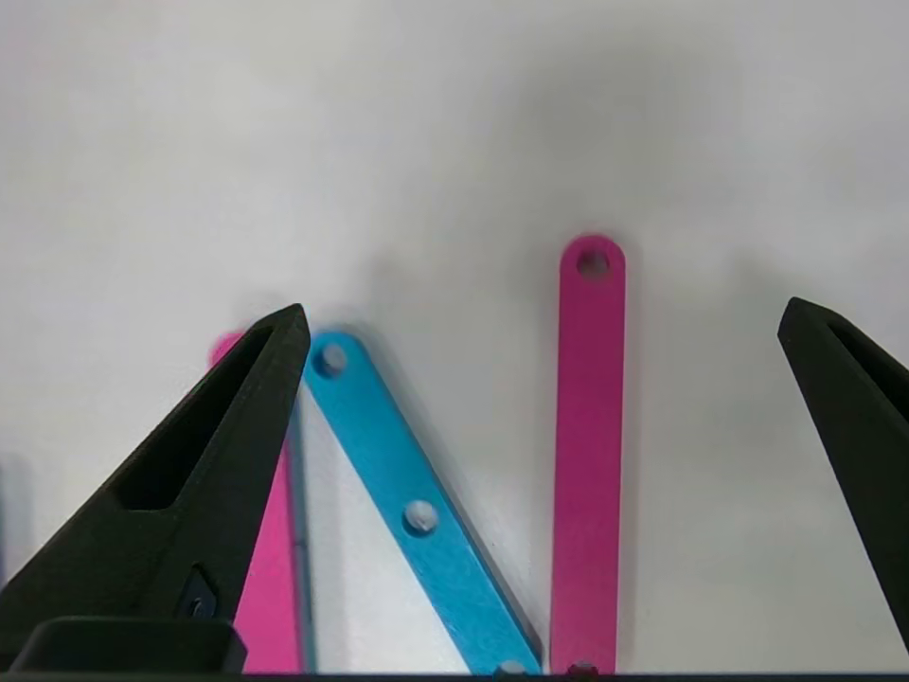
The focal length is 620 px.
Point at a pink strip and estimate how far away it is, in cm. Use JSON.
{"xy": [582, 541], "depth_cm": 16.6}
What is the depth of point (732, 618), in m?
0.169
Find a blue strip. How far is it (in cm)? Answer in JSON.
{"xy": [351, 394], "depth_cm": 17.1}
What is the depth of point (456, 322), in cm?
17.5
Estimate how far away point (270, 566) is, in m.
0.168
